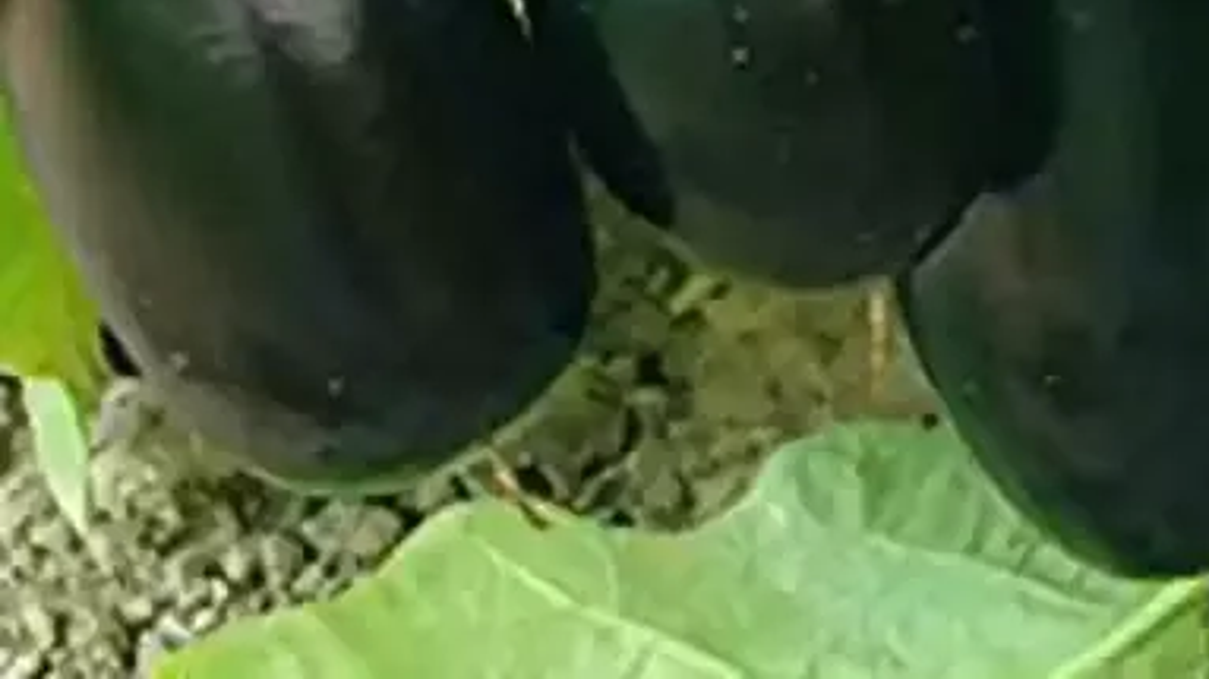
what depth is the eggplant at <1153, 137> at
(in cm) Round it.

I'd estimate 112 centimeters.

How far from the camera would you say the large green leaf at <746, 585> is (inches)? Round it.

About 49 inches.

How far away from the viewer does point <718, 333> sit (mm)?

1345 millimeters.

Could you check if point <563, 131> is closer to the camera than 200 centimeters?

Yes

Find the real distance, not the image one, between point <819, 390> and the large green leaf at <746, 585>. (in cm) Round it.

It comes to 9 centimeters.

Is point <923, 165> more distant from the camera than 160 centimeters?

No

